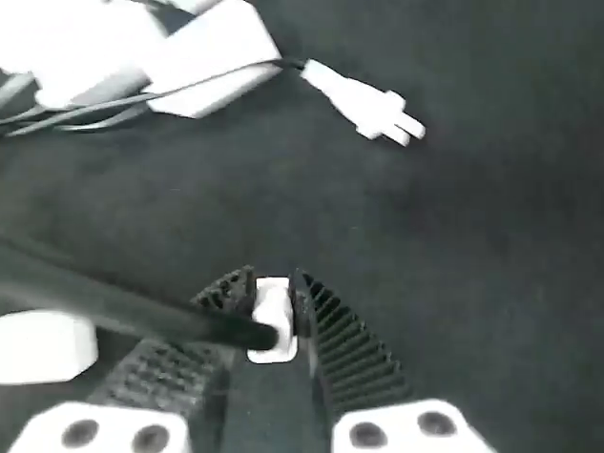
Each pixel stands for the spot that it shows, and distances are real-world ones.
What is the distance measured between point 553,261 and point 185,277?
168 millimetres

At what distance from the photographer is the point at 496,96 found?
0.606 ft

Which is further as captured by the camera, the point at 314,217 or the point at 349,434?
the point at 314,217

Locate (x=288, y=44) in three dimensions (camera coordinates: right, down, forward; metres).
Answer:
(-0.006, -0.082, 0.193)

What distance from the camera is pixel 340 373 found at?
3.56 inches

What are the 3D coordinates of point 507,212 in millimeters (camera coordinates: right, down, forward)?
(90, -6, 188)

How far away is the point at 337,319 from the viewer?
0.111 meters

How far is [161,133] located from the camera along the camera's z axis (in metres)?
0.202

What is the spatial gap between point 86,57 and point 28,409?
0.184 metres

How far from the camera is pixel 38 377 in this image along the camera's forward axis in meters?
0.223

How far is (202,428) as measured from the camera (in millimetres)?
83

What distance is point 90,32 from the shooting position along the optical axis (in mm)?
198

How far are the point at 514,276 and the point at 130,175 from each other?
7.18 inches

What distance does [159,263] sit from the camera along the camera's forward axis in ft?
0.680

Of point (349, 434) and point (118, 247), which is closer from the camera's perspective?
point (349, 434)

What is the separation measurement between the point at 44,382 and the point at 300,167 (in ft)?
0.580

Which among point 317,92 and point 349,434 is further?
point 317,92
